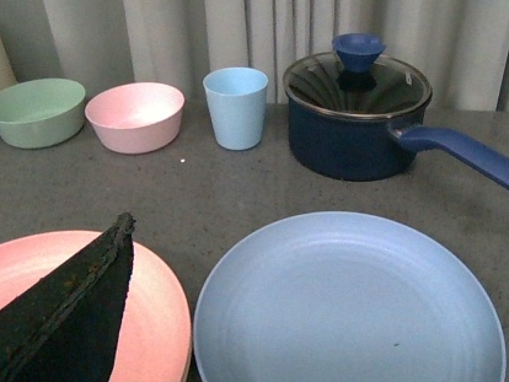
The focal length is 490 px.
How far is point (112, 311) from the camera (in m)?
0.089
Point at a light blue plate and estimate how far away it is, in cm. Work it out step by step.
Position in the image: (335, 312)
Edge pixels: (196, 314), (496, 314)
Size in the image = 496 - 196 = 300 px
Real size ≈ 21.9 cm
Depth = focal length * real size / size in the image = 490 * 21.9 / 300 = 35.8 cm
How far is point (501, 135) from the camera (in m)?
0.645
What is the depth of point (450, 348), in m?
0.357
